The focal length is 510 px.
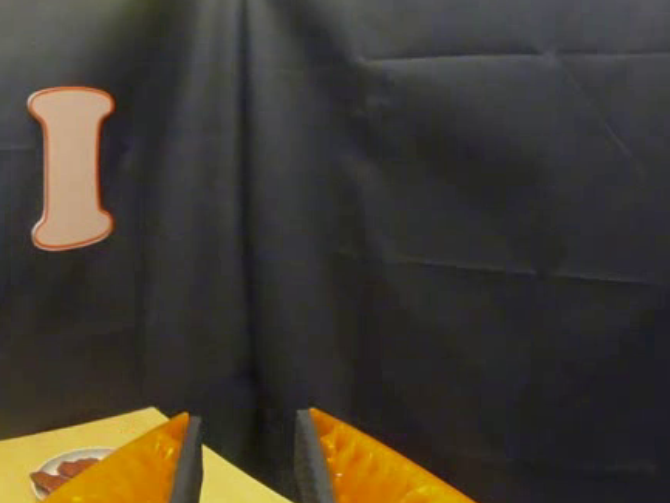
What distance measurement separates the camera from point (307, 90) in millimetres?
941

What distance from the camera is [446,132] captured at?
0.780 metres

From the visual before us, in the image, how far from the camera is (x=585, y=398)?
67.1 centimetres

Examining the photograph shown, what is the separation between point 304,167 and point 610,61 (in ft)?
1.965

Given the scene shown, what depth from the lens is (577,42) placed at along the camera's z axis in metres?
0.629

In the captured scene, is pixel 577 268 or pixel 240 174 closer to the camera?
pixel 577 268

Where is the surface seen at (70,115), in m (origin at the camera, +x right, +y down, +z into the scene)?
(-0.460, -0.275, 0.776)

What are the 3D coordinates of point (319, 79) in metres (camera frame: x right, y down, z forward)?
(-0.021, -0.375, 0.921)

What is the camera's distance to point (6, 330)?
71.7cm

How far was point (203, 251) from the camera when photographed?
101.1 cm

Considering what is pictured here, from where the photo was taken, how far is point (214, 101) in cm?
100.3

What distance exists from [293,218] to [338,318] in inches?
9.38

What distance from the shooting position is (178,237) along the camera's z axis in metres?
0.976

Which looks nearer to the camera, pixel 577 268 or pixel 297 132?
pixel 577 268

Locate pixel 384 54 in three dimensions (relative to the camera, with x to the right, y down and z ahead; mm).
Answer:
(98, -391, 829)

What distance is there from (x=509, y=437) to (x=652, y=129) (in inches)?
22.36

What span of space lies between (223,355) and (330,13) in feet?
2.765

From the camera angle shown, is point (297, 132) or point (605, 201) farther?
point (297, 132)

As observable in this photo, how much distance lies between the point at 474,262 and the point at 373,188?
232 millimetres

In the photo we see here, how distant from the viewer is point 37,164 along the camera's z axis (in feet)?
2.429

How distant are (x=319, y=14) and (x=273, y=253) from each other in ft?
1.850
